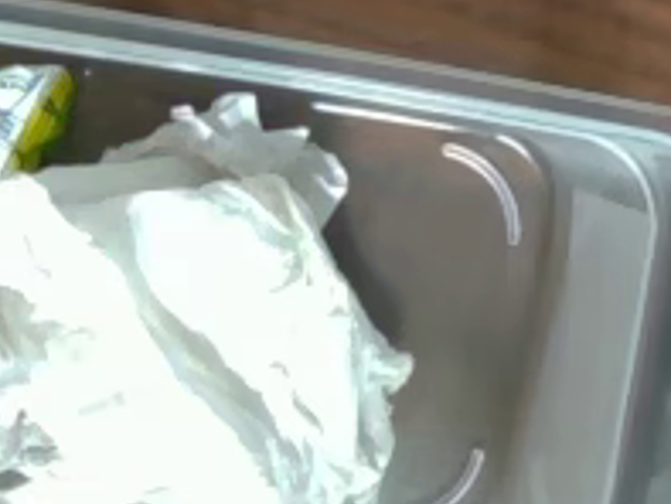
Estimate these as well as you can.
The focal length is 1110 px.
In this image, the depth of the spot at pixel <73, 441> is roughly 22.1 cm.
Seen from the camera, the spot at pixel <659, 451> lies at a depth of 20.3 cm.
Of the two, the spot at pixel <321, 383> and the spot at pixel <413, 151>, the one nearest the camera is the spot at pixel <321, 383>.
The picture puts the spot at pixel <352, 120> at a depth of 27.0 cm.
Along the camera's viewing axis, the spot at pixel <573, 328> is 25.7 cm out.
The picture puts the spot at pixel <189, 338> at a depth of 22.0 cm.
